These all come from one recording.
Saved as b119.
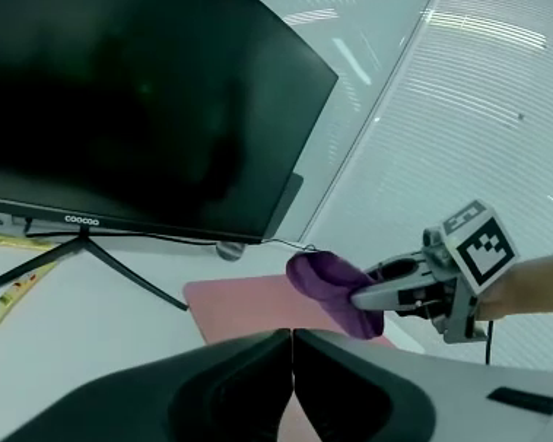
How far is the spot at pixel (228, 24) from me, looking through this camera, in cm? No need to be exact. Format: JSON {"estimate_cm": 22}
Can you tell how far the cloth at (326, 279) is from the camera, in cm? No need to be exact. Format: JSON {"estimate_cm": 26}
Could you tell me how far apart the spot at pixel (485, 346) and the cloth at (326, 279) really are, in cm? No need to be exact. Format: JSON {"estimate_cm": 67}
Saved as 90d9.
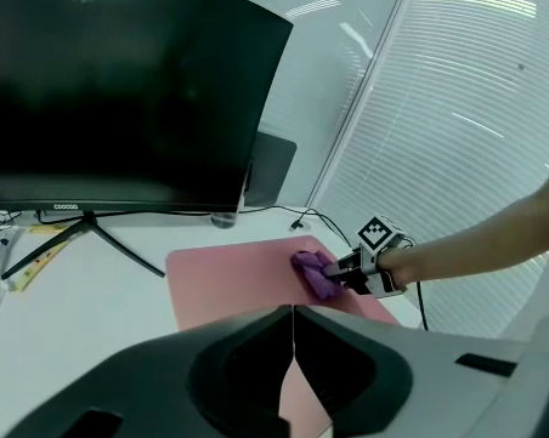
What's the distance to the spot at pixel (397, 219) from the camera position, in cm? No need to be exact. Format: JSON {"estimate_cm": 53}
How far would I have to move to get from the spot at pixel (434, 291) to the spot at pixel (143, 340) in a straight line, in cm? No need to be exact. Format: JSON {"estimate_cm": 72}
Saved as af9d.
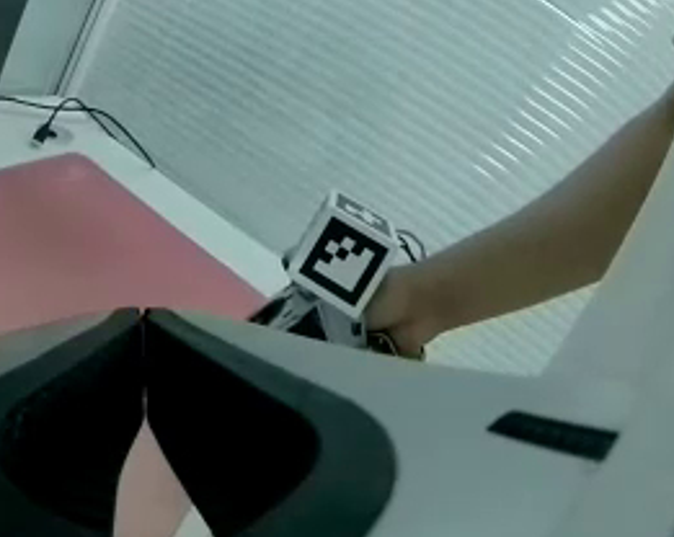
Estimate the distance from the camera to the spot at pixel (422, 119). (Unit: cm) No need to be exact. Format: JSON {"estimate_cm": 64}
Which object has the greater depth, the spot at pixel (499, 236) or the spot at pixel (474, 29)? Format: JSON {"estimate": "spot at pixel (474, 29)"}
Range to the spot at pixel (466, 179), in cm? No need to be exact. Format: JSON {"estimate_cm": 68}
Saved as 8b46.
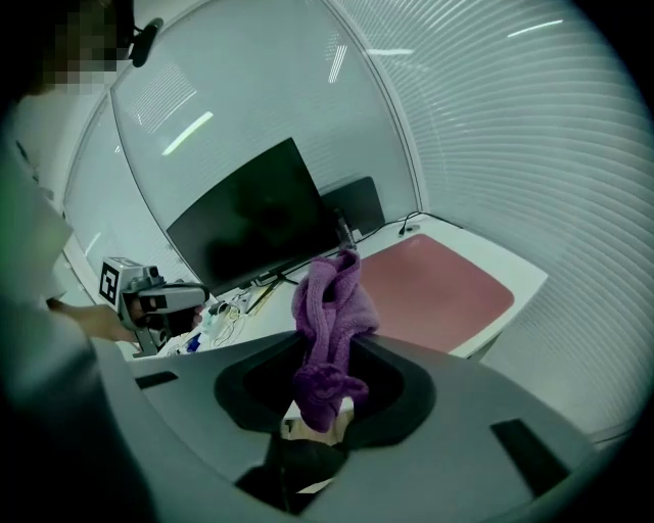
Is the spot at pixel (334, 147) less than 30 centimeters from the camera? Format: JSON {"estimate": false}
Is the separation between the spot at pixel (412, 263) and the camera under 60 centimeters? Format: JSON {"estimate": true}
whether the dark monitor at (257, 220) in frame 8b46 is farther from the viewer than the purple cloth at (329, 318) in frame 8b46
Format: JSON {"estimate": true}
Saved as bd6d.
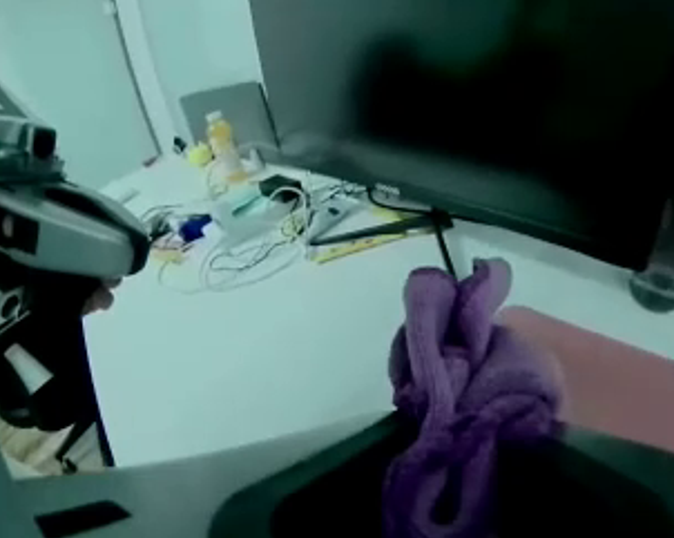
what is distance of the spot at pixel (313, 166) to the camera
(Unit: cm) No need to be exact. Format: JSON {"estimate_cm": 56}
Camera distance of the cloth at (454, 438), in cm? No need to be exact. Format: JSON {"estimate_cm": 8}
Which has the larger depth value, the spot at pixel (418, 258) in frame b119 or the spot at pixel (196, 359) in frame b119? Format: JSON {"estimate": "spot at pixel (418, 258) in frame b119"}
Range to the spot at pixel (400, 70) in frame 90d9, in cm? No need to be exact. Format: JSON {"estimate_cm": 46}
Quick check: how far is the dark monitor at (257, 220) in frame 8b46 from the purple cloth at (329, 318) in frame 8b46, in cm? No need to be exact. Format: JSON {"estimate_cm": 47}
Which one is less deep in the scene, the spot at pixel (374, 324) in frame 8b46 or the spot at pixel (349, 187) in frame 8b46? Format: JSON {"estimate": "spot at pixel (374, 324) in frame 8b46"}
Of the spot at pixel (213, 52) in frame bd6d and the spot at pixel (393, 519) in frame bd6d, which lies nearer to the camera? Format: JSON {"estimate": "spot at pixel (393, 519) in frame bd6d"}
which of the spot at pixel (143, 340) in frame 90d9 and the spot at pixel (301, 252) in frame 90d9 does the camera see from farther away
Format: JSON {"estimate": "spot at pixel (301, 252) in frame 90d9"}
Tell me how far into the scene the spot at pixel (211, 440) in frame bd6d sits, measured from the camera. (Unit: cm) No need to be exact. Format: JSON {"estimate_cm": 34}
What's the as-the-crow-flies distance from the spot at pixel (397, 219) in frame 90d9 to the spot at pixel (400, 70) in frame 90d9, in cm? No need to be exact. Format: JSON {"estimate_cm": 55}
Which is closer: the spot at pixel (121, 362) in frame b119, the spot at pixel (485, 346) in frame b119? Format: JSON {"estimate": "spot at pixel (121, 362) in frame b119"}
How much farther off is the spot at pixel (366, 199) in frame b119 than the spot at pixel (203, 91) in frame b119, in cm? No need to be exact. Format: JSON {"estimate_cm": 54}
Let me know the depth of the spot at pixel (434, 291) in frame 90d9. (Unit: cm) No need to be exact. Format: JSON {"estimate_cm": 43}
